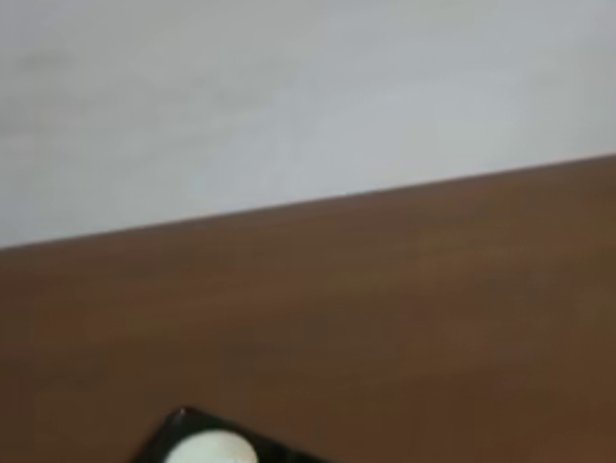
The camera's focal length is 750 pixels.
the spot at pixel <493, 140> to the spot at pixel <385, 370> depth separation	20 centimetres
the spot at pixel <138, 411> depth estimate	51 centimetres
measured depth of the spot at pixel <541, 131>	74 centimetres
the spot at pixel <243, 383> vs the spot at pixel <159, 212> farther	The spot at pixel <159, 212>
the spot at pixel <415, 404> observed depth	50 centimetres
